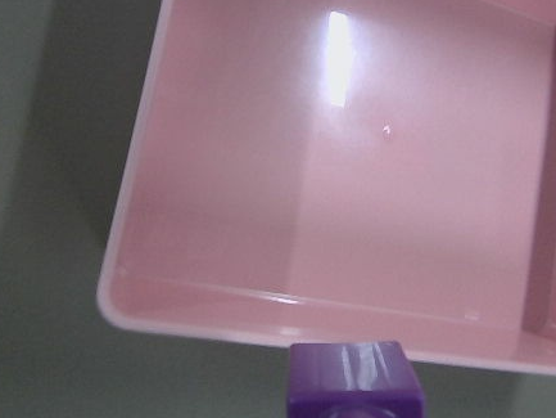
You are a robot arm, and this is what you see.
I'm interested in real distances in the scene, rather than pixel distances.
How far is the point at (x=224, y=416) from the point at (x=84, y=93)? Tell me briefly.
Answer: roughly 0.198 m
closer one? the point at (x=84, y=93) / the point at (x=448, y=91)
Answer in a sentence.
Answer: It's the point at (x=84, y=93).
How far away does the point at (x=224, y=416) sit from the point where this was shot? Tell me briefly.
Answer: Roughly 0.353 m from the viewpoint.
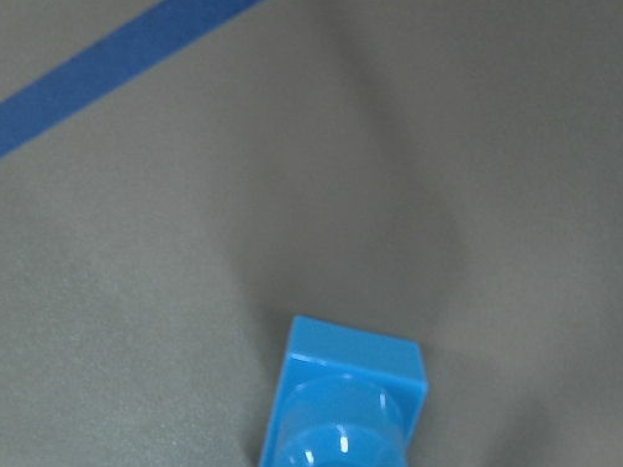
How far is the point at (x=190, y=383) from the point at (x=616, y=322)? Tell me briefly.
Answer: roughly 0.114 m
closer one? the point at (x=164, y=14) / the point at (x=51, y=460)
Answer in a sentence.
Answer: It's the point at (x=164, y=14).
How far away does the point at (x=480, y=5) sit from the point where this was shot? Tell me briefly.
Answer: Roughly 0.125 m from the viewpoint.
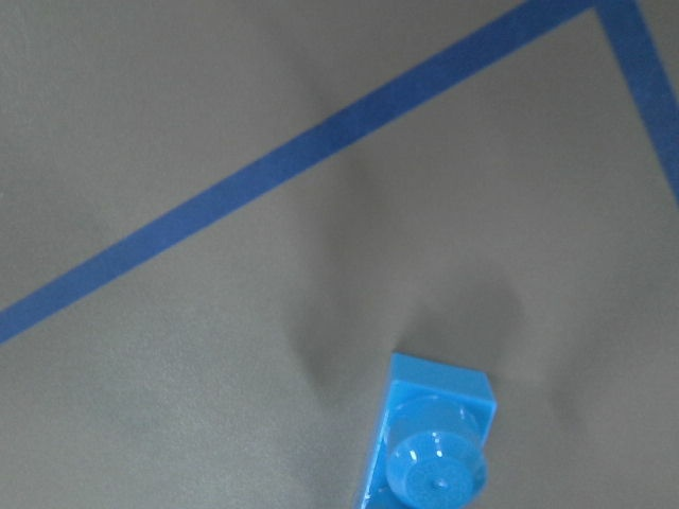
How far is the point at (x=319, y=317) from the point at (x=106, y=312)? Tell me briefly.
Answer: roughly 0.079 m
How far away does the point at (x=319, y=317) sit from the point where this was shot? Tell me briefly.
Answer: Roughly 0.173 m from the viewpoint.
